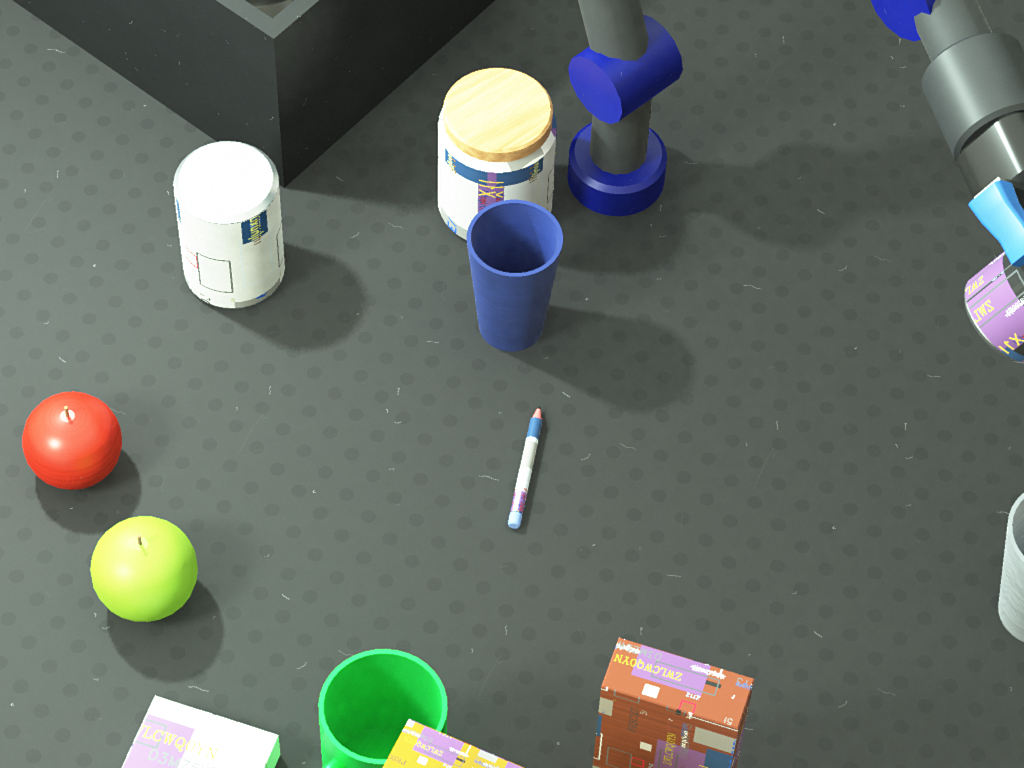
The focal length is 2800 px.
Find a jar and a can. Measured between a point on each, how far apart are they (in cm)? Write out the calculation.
Jar: pixel (494, 145), depth ≈ 199.2 cm
Can: pixel (230, 224), depth ≈ 195.9 cm
Gap in the image plane ≈ 19.3 cm
Depth gap = 199.2 - 195.9 = 3.3 cm
Total distance = √(gap in the image plane² + depth gap²) = √(19.3² + 3.3²) = 19.6 cm
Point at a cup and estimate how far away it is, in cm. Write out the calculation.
Pixel: (513, 270)
Edges: (472, 275), (554, 275)
Size in the image = 554 - 472 = 82 px
Physical size ≈ 5.7 cm
Depth = focal length × physical size / size in the image = 2800 × 5.7 / 82 = 194.6 cm
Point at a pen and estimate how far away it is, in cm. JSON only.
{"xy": [525, 470], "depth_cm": 196.5}
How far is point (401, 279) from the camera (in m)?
2.066
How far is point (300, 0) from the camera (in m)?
1.991
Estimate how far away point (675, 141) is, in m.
2.145
